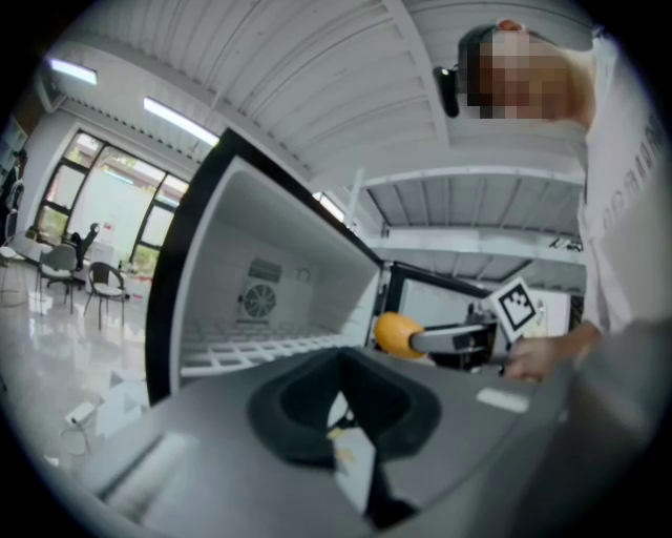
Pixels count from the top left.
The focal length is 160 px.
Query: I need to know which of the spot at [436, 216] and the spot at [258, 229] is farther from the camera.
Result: The spot at [436, 216].
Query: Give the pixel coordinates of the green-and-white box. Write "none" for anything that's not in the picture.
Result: none
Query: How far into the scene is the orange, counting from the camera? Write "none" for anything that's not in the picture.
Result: Roughly 211 mm.
